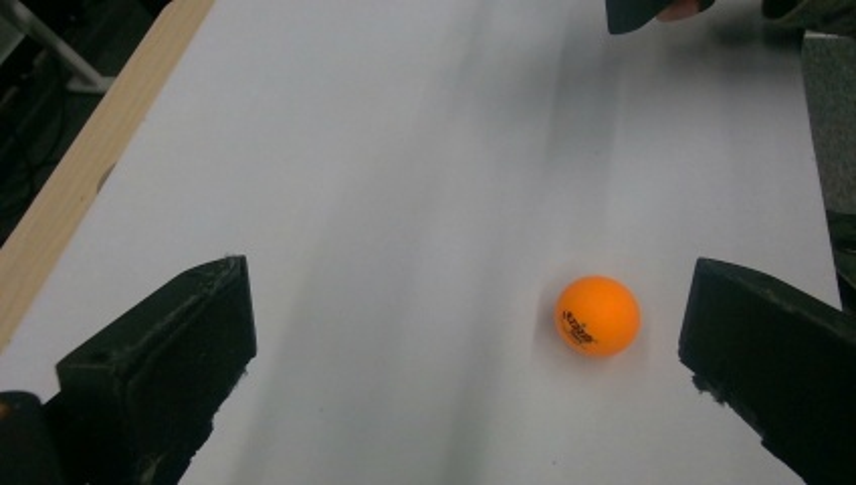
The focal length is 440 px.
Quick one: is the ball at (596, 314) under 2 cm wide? no
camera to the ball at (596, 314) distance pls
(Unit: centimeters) about 20.5 cm
